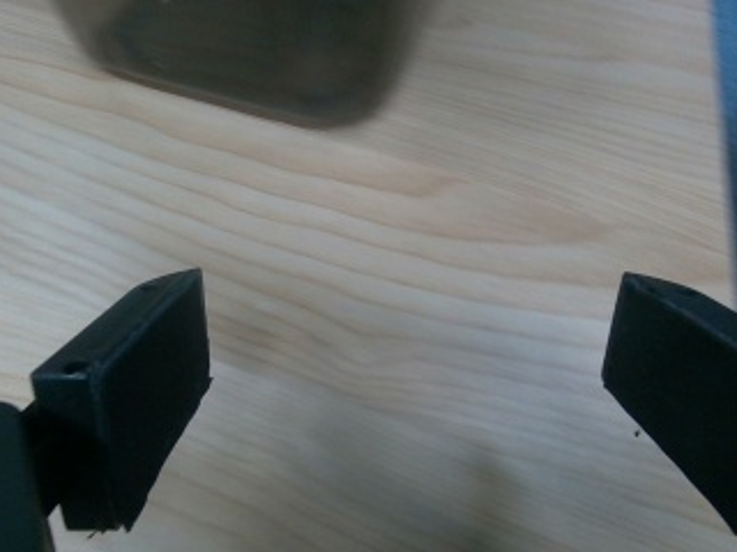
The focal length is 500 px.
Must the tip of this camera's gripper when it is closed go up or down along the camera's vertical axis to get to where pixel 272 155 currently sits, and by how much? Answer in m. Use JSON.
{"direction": "up", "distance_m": 0.048}

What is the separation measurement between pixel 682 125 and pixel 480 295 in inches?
4.73

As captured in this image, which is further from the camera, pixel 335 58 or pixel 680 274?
pixel 335 58

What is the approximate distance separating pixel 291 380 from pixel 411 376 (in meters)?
0.031

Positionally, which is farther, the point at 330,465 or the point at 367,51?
the point at 367,51

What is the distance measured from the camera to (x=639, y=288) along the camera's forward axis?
3.22 inches

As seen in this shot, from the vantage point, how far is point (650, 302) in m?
0.080

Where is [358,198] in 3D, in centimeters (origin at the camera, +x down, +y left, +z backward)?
(-2.5, 0.4, -16.4)

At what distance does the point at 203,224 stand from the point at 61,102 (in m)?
0.080

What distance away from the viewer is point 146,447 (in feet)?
0.226

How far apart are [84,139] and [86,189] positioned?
0.078 ft

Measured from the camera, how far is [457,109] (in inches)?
7.53

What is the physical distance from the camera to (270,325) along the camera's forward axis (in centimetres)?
13.7

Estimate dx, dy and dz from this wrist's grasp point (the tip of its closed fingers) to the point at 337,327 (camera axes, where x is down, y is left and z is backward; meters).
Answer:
(0.008, 0.015, -0.026)

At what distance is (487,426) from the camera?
0.127 metres

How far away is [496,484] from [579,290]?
0.210 ft

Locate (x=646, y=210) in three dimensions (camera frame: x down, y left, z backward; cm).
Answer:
(-2.2, -9.4, -17.1)

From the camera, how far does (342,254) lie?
152mm

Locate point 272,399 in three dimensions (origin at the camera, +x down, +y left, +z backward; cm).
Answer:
(3.1, 2.4, -12.7)

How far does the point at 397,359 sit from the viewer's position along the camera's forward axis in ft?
0.442

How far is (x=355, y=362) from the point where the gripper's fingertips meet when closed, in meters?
0.028

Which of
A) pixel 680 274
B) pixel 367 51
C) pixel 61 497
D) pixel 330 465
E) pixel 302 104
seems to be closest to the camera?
pixel 61 497

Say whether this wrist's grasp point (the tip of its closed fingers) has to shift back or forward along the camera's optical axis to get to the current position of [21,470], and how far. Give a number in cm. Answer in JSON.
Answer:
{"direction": "back", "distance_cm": 6.3}

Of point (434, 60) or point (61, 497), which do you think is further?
point (434, 60)

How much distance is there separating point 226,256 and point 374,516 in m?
0.082

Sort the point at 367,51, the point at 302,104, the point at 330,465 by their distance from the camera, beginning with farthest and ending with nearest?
the point at 367,51
the point at 302,104
the point at 330,465

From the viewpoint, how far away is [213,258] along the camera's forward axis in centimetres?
14.7
